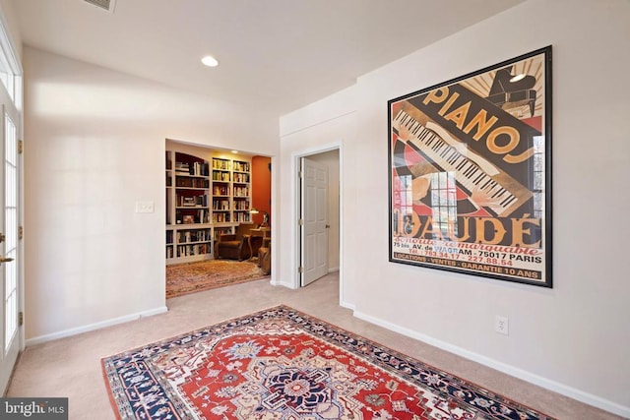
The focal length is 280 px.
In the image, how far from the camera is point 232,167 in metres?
6.94

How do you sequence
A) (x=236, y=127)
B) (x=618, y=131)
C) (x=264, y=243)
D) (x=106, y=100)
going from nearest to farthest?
1. (x=618, y=131)
2. (x=106, y=100)
3. (x=236, y=127)
4. (x=264, y=243)

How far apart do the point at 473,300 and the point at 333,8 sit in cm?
242

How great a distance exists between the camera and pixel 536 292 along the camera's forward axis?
74.7 inches

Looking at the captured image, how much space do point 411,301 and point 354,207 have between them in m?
1.20

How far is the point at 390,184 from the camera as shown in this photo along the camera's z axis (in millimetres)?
2740

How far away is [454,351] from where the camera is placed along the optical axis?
2.28m

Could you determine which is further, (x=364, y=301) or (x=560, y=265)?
(x=364, y=301)

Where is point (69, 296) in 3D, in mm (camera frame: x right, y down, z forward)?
(-2331, 822, 2664)

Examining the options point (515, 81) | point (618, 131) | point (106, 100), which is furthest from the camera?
point (106, 100)

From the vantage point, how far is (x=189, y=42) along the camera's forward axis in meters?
2.40

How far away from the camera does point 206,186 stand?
6430mm

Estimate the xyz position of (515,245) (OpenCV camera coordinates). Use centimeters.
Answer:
(141, 25, 197)

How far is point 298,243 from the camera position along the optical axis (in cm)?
426

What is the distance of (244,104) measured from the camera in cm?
393

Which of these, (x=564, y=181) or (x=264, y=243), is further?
(x=264, y=243)

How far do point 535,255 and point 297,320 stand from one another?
2160 millimetres

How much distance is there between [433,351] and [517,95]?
2.04m

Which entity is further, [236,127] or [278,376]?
[236,127]

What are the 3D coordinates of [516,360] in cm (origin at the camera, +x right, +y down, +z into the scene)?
(142, 106, 198)

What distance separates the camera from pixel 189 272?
5.06m

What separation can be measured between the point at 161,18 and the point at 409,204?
8.18 ft

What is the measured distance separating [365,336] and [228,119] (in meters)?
3.15
